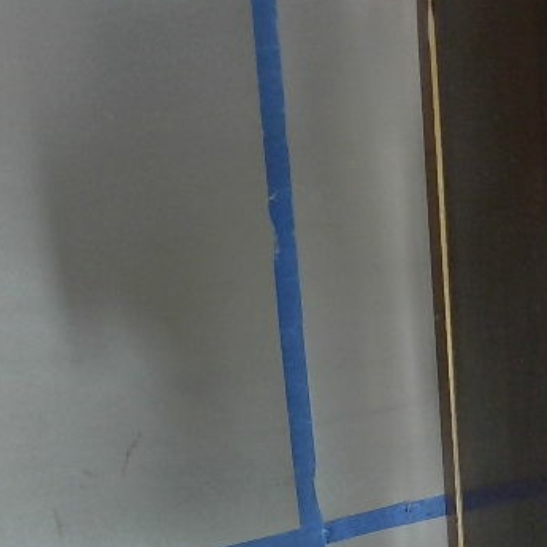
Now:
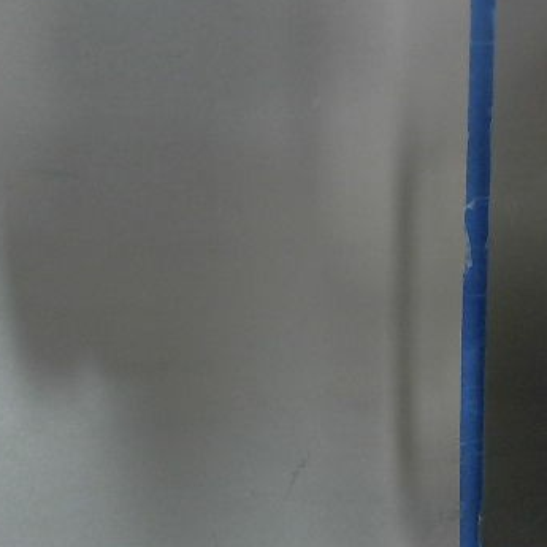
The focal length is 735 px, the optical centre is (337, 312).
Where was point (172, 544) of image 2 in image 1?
[11, 524]
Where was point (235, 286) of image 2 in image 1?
[50, 288]
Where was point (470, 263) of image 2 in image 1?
[278, 250]
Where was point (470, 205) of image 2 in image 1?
[272, 197]
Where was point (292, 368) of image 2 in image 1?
[114, 359]
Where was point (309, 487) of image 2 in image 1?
[144, 464]
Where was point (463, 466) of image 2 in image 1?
[293, 435]
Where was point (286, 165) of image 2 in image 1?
[87, 176]
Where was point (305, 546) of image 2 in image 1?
[146, 517]
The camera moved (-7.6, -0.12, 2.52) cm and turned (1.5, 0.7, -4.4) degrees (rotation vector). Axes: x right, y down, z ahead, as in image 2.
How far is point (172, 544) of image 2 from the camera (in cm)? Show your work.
Match in image 1: (11, 524)
Lens distortion: small
With the camera's turn undone = (11, 524) rotated by (-1.5, -0.7, 4.4) degrees = (-19, 520)
Shift in x = -19 - 172 = -191 px
Pixels from centre = -19 - 337 = -356 px
Depth = (focal length * move right - pixels from centre * move ahead) / shift = (735 * (-7.6) - (-356) * 2.52) / (-191) = (-5586 - (-897.12)) / (-191) = -4688.88 / (-191) = 24.5 cm
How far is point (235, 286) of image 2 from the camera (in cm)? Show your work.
Match in image 1: (50, 288)
Lens distortion: small
With the camera's turn undone = (50, 288) rotated by (-1.5, -0.7, 4.4) degrees = (42, 285)
Shift in x = 42 - 235 = -193 px
Pixels from centre = 42 - 337 = -295 px
Depth = (focal length * move right - pixels from centre * move ahead) / shift = (735 * (-7.6) - (-295) * 2.52) / (-193) = (-5586 - (-743.4)) / (-193) = -4842.6 / (-193) = 25.1 cm
